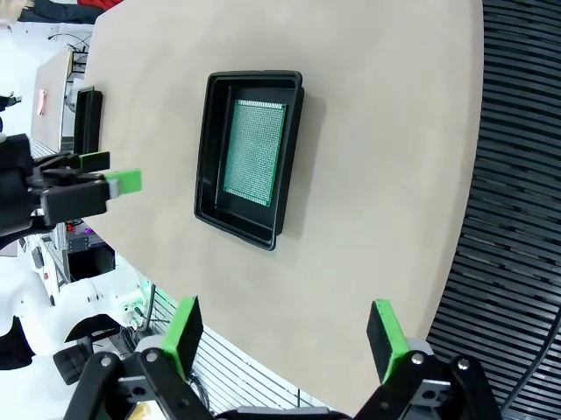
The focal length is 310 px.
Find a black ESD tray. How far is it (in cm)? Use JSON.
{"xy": [254, 222], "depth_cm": 38.2}
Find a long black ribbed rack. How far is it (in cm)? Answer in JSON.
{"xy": [501, 297], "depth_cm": 20.8}
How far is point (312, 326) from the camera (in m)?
0.354
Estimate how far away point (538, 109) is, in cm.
17.2
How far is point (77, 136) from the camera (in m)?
0.694
